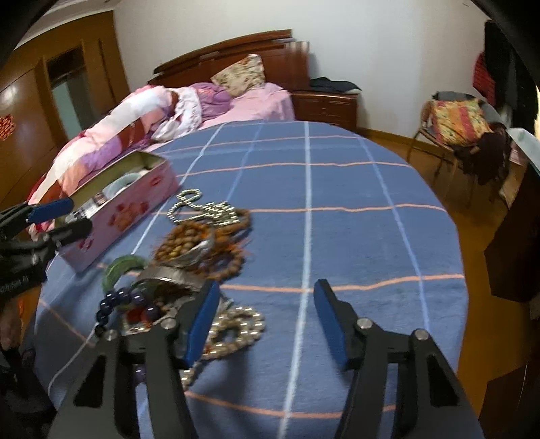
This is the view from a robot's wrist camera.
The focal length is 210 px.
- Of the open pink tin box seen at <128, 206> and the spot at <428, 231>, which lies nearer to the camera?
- Going with the spot at <428, 231>.
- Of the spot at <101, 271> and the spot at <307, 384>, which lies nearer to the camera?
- Going with the spot at <307, 384>.
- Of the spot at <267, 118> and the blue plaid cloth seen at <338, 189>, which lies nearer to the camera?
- Going with the blue plaid cloth seen at <338, 189>.
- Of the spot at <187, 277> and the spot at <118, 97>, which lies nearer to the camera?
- Going with the spot at <187, 277>.
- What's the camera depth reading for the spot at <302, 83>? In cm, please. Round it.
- That's 139 centimetres.
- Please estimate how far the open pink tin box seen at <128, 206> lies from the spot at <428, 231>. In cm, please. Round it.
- 34 centimetres
